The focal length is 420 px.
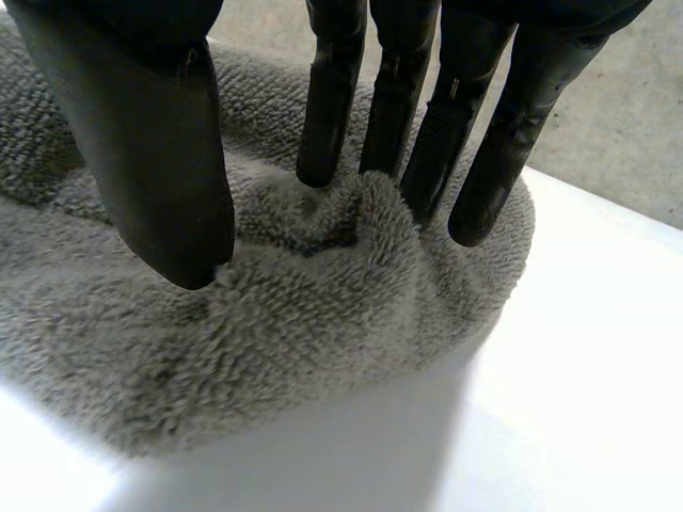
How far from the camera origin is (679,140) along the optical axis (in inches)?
20.59

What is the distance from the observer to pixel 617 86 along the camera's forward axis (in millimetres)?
536

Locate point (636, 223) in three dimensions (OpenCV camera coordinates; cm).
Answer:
(37.9, -3.7, 52.8)

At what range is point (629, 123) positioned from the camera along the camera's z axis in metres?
0.542

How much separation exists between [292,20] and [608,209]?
58.0 cm

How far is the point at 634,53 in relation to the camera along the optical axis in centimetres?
51.7

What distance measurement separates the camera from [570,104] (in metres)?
0.566

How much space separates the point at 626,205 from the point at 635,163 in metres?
0.056

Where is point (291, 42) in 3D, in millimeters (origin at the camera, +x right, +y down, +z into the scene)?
(-81, -371, 736)

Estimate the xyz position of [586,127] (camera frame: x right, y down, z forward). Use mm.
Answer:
(338, -170, 566)

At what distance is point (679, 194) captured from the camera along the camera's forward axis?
0.541 meters

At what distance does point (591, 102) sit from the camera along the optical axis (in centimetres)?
55.4

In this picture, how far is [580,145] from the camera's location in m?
0.576

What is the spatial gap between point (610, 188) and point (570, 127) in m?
0.101

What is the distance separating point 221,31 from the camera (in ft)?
2.625
